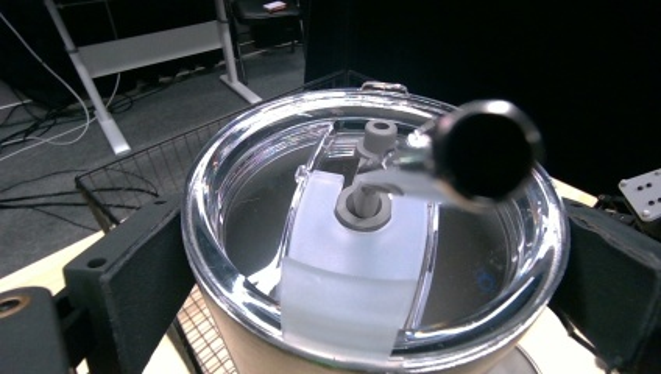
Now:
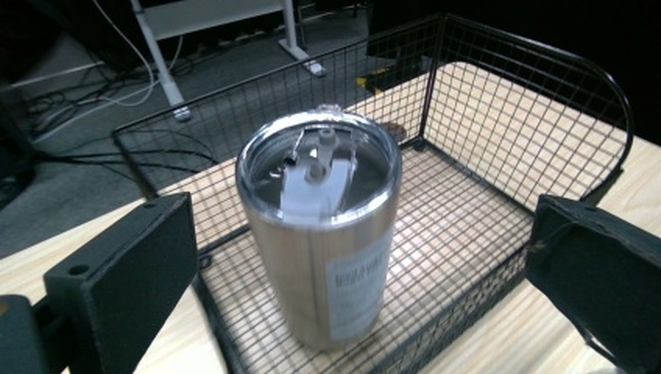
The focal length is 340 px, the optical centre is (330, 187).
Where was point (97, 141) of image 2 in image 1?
[26, 183]
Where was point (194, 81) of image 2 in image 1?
[134, 118]
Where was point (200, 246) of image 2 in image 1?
hidden
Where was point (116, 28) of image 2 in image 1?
[46, 67]
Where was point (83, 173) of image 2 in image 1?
[10, 218]
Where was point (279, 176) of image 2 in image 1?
moved
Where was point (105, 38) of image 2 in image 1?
[33, 76]
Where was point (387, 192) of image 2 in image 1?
moved
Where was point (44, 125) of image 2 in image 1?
out of view
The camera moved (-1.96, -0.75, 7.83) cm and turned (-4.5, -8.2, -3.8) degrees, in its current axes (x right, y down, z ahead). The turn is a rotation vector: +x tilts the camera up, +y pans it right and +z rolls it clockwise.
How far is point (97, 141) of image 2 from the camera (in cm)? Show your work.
In image 1: (26, 183)
Lens distortion: small
With the camera's turn undone = (26, 183) rotated by (4.5, 8.2, 3.8) degrees = (104, 141)
Shift in x = 104 − 97 = 7 px, too small to triangulate
Depth ≈ 154.7 cm
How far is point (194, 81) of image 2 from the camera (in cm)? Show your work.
In image 1: (134, 118)
Lens distortion: small
With the camera's turn undone = (134, 118) rotated by (4.5, 8.2, 3.8) degrees = (197, 85)
Shift in y = 85 − 81 = 4 px, too small to triangulate
Depth ≈ 191.1 cm
